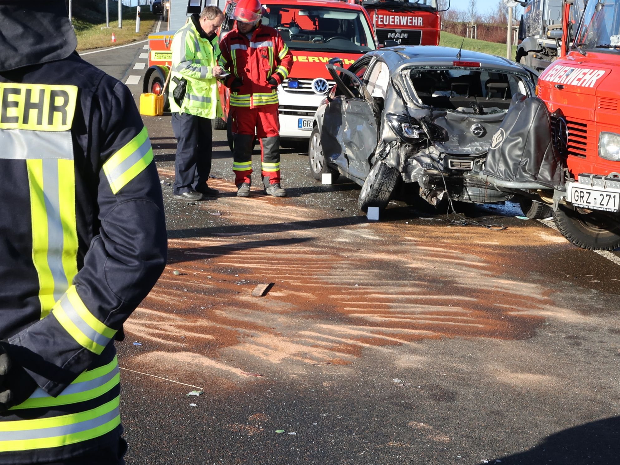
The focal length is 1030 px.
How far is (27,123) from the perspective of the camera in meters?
2.10

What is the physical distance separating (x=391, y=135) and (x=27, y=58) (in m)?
7.48

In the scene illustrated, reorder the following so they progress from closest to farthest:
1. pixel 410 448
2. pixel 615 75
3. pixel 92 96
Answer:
pixel 92 96 < pixel 410 448 < pixel 615 75

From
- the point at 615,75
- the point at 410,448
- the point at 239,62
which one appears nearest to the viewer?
the point at 410,448

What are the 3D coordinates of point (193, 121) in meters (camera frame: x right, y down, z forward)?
(-1.14, -1.09, 10.14)

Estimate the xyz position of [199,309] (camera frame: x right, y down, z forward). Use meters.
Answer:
(-0.70, 0.49, 6.64)

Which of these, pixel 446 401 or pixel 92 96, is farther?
pixel 446 401

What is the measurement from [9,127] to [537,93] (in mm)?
7043

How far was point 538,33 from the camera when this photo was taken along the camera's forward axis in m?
19.1

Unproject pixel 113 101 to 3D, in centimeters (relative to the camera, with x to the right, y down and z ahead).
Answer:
(-41, -27, 216)

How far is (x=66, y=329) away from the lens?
2.12 metres

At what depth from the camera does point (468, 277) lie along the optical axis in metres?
7.65

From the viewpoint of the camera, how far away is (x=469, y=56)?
33.3ft

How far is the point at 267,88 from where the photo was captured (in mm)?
10364

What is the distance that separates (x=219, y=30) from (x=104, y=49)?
1118 inches

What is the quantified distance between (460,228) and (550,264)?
1520 mm

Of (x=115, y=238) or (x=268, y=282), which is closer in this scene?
(x=115, y=238)

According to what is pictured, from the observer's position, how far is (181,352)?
582 cm

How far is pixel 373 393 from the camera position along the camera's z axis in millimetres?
5220

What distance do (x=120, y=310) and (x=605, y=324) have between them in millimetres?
4975

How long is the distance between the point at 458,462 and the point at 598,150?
368 centimetres

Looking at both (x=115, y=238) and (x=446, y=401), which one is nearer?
(x=115, y=238)

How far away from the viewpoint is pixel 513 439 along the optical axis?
4.65 m
